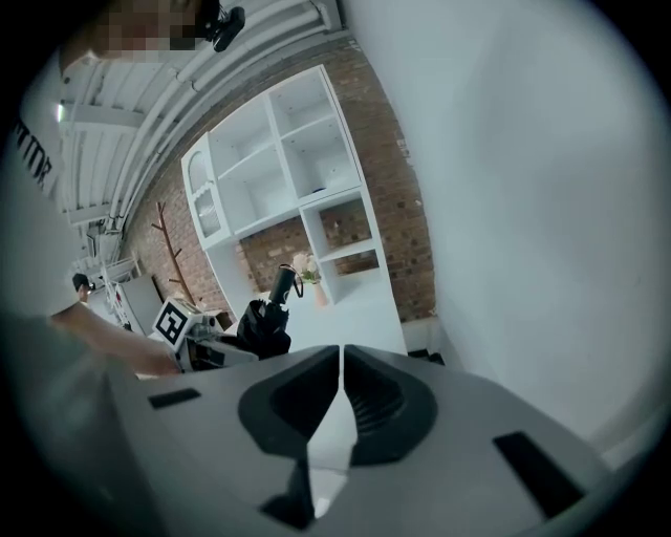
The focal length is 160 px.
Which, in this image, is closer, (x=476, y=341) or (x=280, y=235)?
(x=476, y=341)

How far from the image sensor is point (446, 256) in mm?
722

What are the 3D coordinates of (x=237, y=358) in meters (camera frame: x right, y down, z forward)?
(-0.159, 0.136, 0.196)

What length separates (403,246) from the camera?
3.068 feet

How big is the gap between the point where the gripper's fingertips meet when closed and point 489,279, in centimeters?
57.9

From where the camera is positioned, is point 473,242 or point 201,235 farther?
point 201,235

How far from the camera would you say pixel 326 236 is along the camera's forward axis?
0.980 meters

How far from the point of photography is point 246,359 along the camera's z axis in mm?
202

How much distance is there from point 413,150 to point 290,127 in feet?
2.220

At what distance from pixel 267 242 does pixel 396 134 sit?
1.077m

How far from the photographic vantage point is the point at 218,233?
72.9cm

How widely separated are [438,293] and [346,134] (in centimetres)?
100.7

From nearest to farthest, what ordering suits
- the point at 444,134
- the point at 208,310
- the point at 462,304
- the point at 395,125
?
the point at 444,134 < the point at 462,304 < the point at 395,125 < the point at 208,310

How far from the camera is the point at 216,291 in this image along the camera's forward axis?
1.314 m

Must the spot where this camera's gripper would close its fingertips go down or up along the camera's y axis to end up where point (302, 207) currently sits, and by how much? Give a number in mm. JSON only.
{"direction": "up", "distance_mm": 313}

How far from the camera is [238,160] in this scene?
80.8 cm

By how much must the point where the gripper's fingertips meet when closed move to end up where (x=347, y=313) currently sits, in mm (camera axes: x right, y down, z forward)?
(29, 148, 593)

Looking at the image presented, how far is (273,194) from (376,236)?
2.233 feet

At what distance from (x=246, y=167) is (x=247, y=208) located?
26.3cm

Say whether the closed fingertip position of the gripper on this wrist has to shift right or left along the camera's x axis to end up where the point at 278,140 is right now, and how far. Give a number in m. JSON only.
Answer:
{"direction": "left", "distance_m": 0.274}

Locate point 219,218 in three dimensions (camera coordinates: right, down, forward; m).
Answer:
(-0.653, -0.264, 0.700)

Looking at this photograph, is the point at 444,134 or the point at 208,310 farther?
the point at 208,310

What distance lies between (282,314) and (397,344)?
37.0 centimetres

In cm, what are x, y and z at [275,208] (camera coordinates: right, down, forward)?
(-41.0, -36.6, 88.9)

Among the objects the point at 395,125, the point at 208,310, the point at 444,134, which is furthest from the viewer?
the point at 208,310

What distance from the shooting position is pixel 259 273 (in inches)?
45.23

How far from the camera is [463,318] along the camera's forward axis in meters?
0.631
